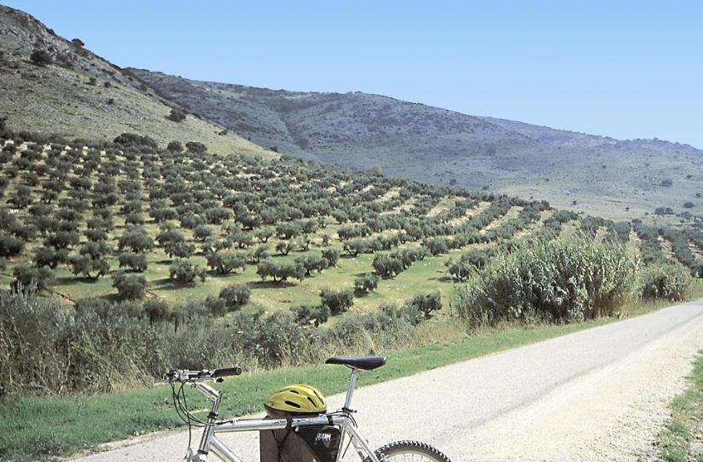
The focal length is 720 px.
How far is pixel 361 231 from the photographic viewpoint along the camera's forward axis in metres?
45.3

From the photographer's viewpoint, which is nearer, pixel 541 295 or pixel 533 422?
pixel 533 422

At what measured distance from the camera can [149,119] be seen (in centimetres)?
6861

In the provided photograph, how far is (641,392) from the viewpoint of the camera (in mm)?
10931

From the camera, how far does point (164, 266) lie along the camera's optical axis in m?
31.5

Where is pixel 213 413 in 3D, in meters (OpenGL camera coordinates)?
(-0.72, -0.96, -3.75)

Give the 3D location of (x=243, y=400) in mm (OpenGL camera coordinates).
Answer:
(-1531, -2411, -10110)

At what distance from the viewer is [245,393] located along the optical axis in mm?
10698

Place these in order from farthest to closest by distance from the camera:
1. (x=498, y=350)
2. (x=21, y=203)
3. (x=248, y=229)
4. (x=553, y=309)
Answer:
(x=248, y=229) → (x=21, y=203) → (x=553, y=309) → (x=498, y=350)

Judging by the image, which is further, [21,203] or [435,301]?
[21,203]

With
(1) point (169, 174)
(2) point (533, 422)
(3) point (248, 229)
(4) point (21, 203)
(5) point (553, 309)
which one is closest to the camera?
(2) point (533, 422)

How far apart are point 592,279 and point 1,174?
2970cm

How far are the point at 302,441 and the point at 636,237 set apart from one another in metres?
72.4

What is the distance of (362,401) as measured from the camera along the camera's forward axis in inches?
410

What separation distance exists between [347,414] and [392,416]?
5.46m

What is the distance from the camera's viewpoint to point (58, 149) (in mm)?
47408

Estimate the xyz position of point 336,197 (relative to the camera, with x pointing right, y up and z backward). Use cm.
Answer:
(-118, 264, -5756)

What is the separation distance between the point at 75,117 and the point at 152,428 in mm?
53822

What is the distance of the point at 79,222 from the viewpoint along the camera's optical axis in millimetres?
34685

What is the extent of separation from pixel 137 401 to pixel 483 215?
53.1 meters

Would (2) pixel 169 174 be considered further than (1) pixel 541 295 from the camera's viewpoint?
Yes

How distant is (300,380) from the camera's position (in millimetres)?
11772

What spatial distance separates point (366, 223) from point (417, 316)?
72.5 feet
